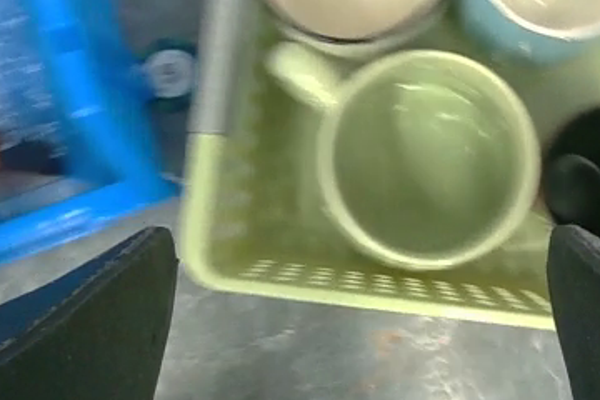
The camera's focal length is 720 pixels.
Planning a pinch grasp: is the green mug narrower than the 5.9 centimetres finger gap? nope
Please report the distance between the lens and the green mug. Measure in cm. 38.3 centimetres
